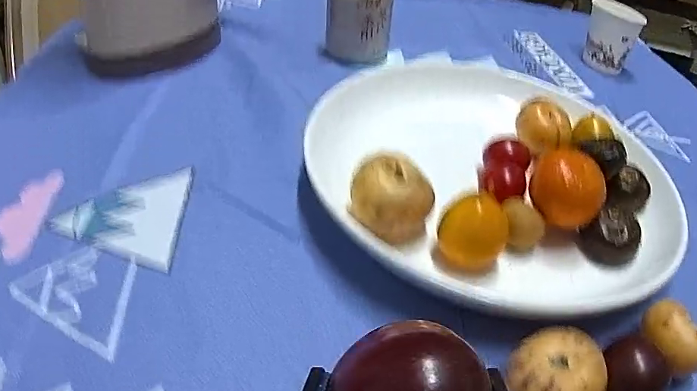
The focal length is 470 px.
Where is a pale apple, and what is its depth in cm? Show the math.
Position in the image: (391, 197)
Opposite edges: (350, 186), (431, 210)
Size in pixels = sqrt((431 - 350)^2 + (210 - 186)^2) = 84 px
Real size: about 4.4 cm
Distance = focal length * real size / size in pixels = 470 * 4.4 / 84 = 24.6 cm
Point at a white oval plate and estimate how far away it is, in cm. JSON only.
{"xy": [404, 111], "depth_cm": 34.8}
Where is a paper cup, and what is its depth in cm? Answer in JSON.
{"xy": [613, 32], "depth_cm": 47.0}
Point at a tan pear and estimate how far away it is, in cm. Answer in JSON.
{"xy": [556, 373], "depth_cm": 18.8}
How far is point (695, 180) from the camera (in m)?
0.37
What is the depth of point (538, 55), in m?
0.51
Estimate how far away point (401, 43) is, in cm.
48.0
